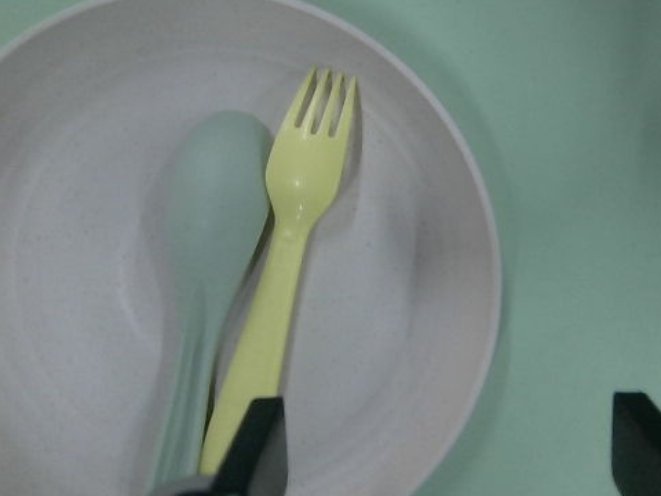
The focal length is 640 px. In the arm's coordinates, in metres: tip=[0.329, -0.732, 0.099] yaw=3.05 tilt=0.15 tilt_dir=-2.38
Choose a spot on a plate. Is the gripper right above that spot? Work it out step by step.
Plate: at (72, 123)
Where the gripper would land: (409, 339)
Offset right in the image ≈ -0.118 m
Offset up in the image ≈ 0.085 m
Image right, in the arm's axes = (cos(yaw), sin(yaw)) = (cos(3.05), sin(3.05)) = (-0.996, 0.091)
Image up, in the arm's axes = (-sin(yaw), cos(yaw)) = (-0.091, -0.996)
Move = offset right · image right + offset up · image up = -0.118 · (-0.996, 0.091) + 0.085 · (-0.091, -0.996) = (0.110, -0.095) m
New position = tip + move = (0.329, -0.732) + (0.110, -0.095) = (0.439, -0.827) m
Length of the move = √(0.110² + (-0.095)²) = 0.145 m
Lined up (within 0.02 m)? 0.145 ≥ 0.02, so no
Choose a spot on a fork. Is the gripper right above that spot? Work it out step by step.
Fork: at (307, 155)
Where the gripper would land: (409, 339)
Offset right in the image ≈ -0.036 m
Offset up in the image ≈ 0.072 m
Image right, in the arm's axes = (cos(yaw), sin(yaw)) = (cos(3.05), sin(3.05)) = (-0.996, 0.091)
Image up, in the arm's axes = (-sin(yaw), cos(yaw)) = (-0.091, -0.996)
Move = offset right · image right + offset up · image up = -0.036 · (-0.996, 0.091) + 0.072 · (-0.091, -0.996) = (0.029, -0.075) m
New position = tip + move = (0.329, -0.732) + (0.029, -0.075) = (0.358, -0.807) m
Length of the move = √(0.029² + (-0.075)²) = 0.080 m
Lined up (within 0.02 m)? 0.080 ≥ 0.02, so no
